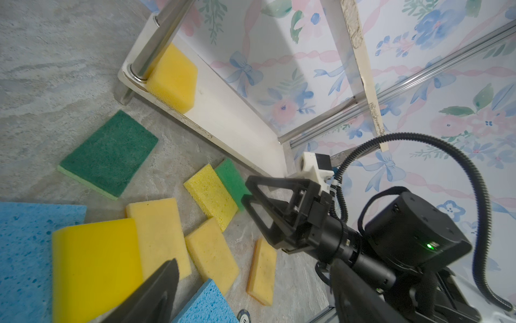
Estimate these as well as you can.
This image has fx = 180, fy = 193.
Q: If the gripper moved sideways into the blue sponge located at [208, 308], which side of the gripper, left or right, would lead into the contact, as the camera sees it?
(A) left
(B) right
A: A
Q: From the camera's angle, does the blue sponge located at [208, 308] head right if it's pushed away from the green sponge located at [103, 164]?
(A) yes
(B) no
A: A
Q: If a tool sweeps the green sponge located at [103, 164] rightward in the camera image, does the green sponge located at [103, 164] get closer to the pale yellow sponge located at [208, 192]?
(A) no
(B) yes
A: B
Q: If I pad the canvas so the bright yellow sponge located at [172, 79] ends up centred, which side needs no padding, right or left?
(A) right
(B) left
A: A
